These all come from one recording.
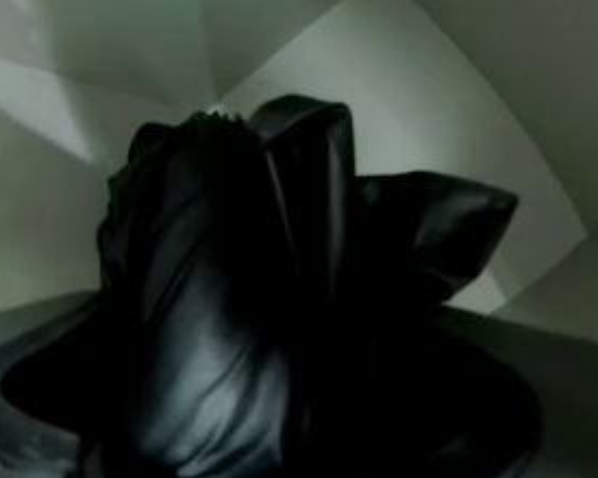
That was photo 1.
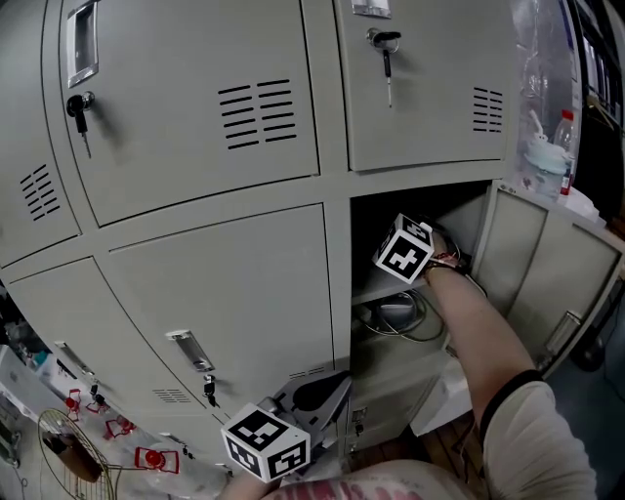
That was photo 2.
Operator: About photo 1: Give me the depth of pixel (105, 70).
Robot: 154 mm
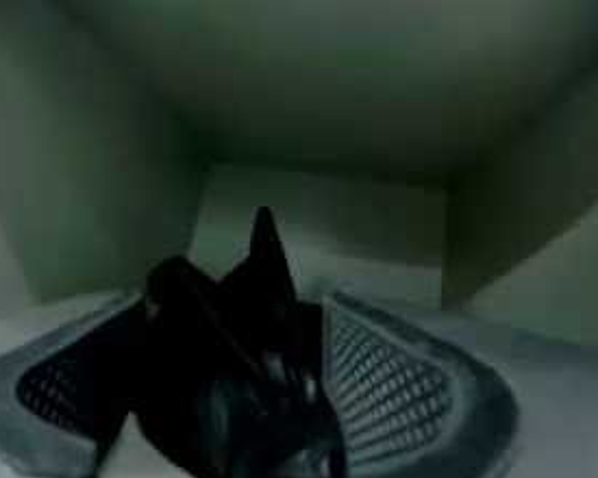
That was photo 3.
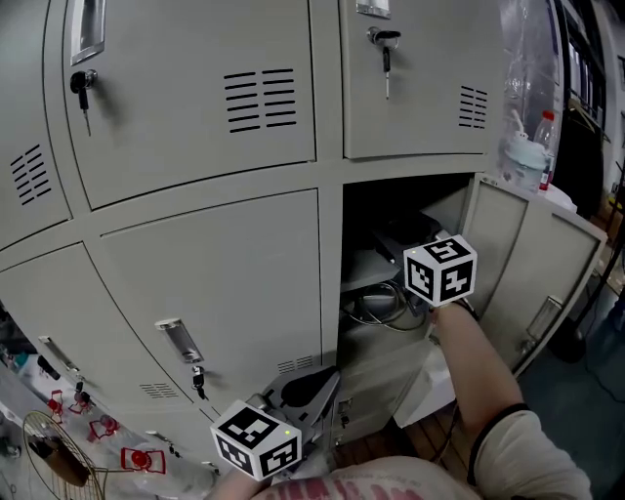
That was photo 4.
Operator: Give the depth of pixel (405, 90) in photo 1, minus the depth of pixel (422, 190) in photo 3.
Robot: -146 mm
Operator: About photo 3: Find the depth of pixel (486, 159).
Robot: 292 mm
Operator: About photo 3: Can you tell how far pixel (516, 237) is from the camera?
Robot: 234 mm
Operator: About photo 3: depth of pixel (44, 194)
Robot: 169 mm
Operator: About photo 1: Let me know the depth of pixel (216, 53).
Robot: 211 mm
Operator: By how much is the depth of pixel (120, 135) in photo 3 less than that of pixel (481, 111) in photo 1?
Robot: 38 mm
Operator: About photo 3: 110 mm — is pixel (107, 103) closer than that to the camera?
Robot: no
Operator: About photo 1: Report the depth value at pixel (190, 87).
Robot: 233 mm
